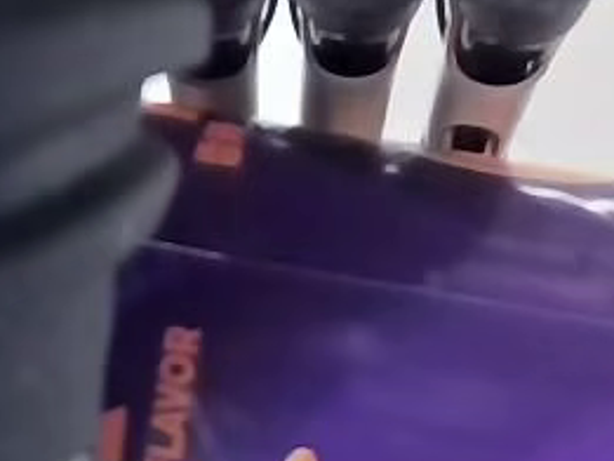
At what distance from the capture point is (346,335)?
0.267 ft

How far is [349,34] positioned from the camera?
0.116 metres

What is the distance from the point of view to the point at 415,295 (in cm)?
8.3

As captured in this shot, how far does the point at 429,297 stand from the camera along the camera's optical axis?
8.3cm

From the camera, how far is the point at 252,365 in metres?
0.080

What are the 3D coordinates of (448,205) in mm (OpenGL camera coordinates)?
(18, 3, -95)

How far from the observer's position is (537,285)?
0.286 ft

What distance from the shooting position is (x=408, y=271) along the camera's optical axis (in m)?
0.085

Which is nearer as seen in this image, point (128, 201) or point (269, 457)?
point (128, 201)

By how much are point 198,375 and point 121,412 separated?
0.40 inches

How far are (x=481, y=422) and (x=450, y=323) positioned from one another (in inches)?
0.46

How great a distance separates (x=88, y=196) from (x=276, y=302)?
0.110ft

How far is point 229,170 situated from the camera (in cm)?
9.4

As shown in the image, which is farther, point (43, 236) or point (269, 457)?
point (269, 457)

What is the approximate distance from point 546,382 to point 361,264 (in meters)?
0.025

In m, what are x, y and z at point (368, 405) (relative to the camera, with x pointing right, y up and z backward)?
(0.007, -0.020, -0.081)

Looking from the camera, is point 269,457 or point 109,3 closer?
point 109,3

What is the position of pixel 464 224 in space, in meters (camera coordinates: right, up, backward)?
(0.019, 0.000, -0.093)

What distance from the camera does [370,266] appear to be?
0.278 ft
